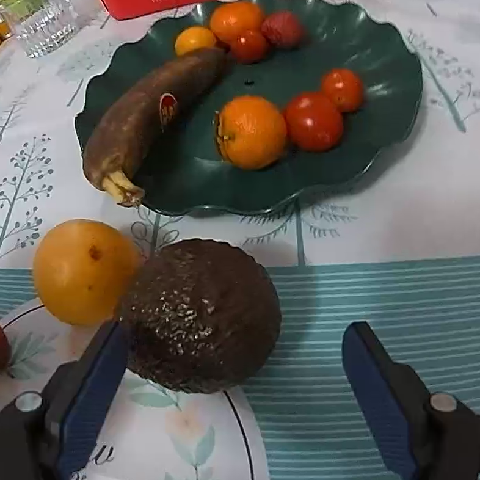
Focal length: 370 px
### If the camera moved only as far as the dark avocado is away, would it still fall short of the brown banana?
Yes

### If the orange at (251, 131) were nudged slightly leftward in the image, would it get farther sideways from the brown banana?
No

### Of left or right, which half of the picture contains the brown banana?
Left

### If two balls were rolled at equal speed straight from the camera, one to the dark avocado and one to the orange at (251, 131), which object would be hit later, the orange at (251, 131) or the dark avocado?
The orange

